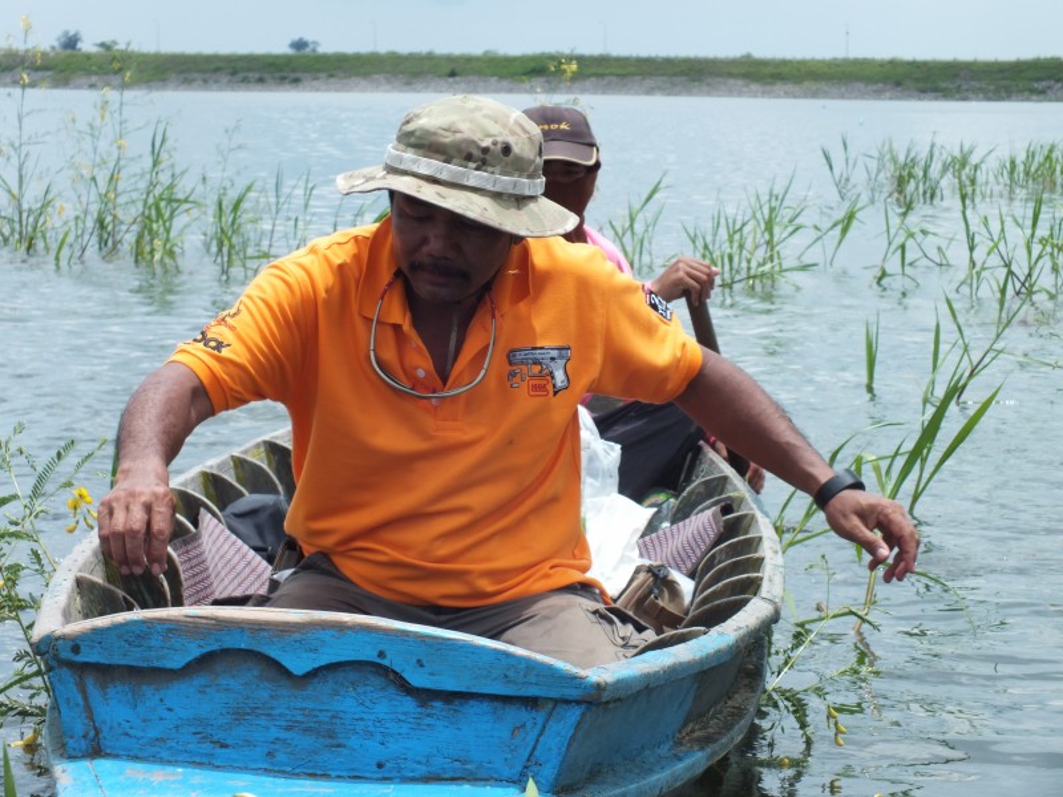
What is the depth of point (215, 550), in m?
3.473
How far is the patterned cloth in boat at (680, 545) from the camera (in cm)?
405.5
